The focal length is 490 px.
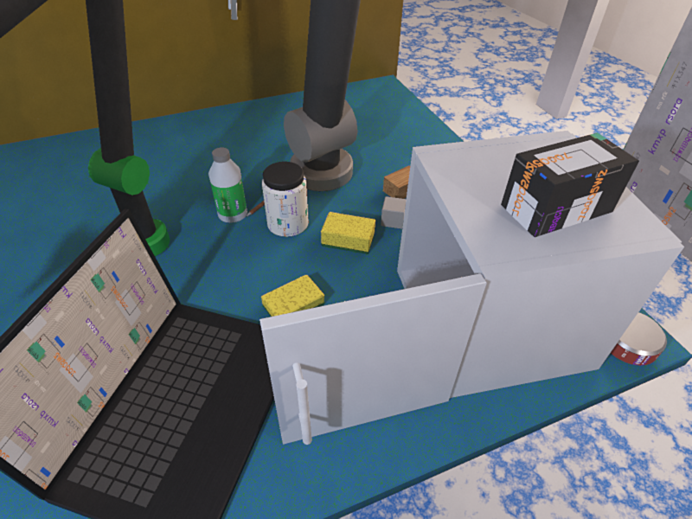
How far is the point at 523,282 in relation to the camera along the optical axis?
53.8 centimetres

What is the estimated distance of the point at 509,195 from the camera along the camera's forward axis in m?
0.58

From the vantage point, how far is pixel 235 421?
0.66 meters

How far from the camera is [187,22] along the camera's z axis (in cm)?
112.5

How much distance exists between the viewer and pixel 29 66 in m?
1.06

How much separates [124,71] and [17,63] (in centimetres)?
52.8

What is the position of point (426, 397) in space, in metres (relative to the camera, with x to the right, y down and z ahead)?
(0.109, 0.188, 0.666)

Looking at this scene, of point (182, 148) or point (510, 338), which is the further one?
point (182, 148)

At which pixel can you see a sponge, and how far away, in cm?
(348, 233), 88.7 cm

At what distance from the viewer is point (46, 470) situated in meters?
0.58

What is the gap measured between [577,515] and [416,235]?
0.97 metres

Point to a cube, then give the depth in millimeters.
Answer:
(393, 212), 929 millimeters

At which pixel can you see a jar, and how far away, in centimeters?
(285, 198), 86.3 centimeters

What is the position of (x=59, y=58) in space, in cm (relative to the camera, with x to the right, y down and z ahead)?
(-63.0, -44.2, 107.4)

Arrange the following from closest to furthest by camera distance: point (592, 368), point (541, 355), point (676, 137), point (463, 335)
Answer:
point (463, 335) → point (541, 355) → point (592, 368) → point (676, 137)

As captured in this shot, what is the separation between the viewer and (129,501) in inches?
23.05

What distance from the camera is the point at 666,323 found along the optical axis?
170.3 cm

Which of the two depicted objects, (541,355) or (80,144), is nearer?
(541,355)

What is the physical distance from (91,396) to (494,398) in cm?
55.0

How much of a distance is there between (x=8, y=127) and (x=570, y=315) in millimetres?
1236

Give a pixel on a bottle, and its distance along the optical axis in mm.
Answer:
(227, 187), 902 mm
